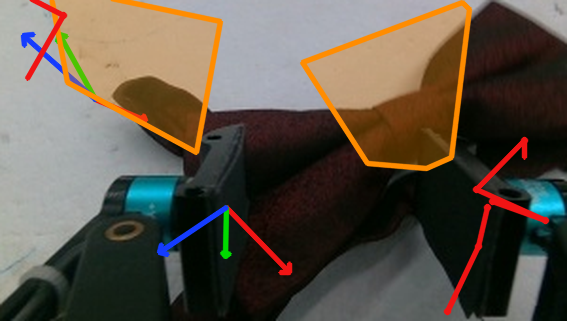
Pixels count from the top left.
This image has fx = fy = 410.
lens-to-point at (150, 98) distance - 0.111 m
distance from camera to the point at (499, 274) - 0.068 m
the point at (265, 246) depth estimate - 0.088 m
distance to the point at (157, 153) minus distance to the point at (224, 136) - 0.036 m
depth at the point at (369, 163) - 0.095 m
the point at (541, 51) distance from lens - 0.105 m
